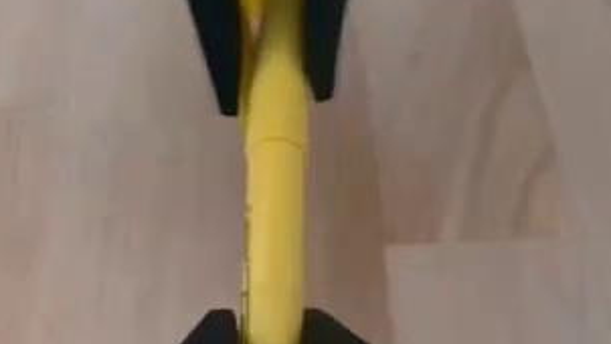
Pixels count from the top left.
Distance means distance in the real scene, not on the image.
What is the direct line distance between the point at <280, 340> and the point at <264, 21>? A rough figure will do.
About 6 cm, straight-line.
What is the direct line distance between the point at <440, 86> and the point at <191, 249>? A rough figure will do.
About 9 cm, straight-line.
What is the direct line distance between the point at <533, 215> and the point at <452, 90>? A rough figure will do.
About 4 cm, straight-line.
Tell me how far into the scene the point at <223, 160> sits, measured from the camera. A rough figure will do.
About 19 cm from the camera.
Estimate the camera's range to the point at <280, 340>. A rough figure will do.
Approximately 9 cm.
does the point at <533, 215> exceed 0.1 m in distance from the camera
Yes.
